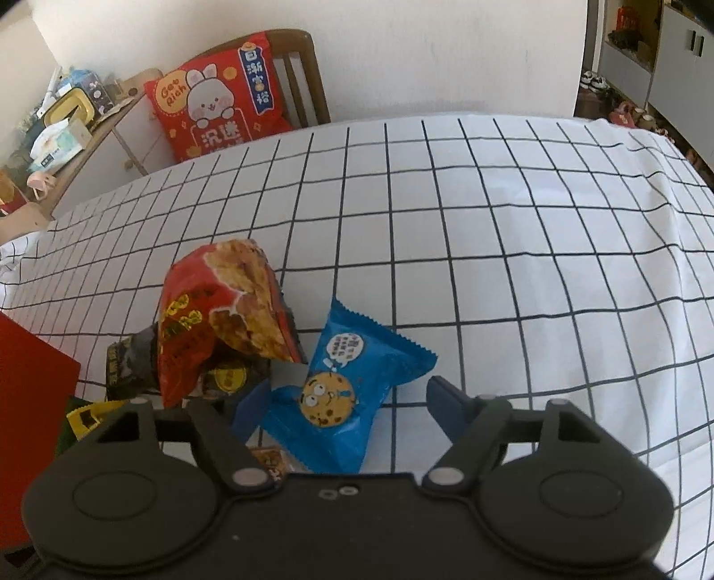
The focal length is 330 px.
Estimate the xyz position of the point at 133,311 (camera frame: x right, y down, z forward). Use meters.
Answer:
(-0.192, 0.006, 0.247)

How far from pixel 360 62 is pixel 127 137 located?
644 mm

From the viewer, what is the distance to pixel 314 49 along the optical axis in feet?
2.29

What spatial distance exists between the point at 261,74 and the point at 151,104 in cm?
32.0

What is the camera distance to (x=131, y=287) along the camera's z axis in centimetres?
26.3

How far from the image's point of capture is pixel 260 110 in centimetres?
72.8

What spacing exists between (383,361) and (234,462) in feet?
0.34

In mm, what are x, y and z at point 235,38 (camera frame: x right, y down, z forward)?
(-315, -719, 643)

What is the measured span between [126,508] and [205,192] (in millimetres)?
325

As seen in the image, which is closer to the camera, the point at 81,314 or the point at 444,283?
the point at 444,283

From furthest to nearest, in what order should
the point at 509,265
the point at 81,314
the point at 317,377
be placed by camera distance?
the point at 81,314
the point at 509,265
the point at 317,377

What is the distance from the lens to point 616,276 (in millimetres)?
177

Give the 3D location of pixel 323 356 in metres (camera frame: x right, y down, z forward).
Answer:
(-0.014, 0.025, 0.159)

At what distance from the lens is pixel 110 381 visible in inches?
7.28

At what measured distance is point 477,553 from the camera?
0.04 meters

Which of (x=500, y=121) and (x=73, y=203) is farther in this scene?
(x=73, y=203)

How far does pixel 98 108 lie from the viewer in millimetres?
605

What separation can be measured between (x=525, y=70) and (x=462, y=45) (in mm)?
215

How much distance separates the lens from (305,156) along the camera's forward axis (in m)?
0.30

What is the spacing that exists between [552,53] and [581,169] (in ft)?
2.73

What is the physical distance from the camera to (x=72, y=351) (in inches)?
9.55

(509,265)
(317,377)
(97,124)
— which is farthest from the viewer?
(97,124)
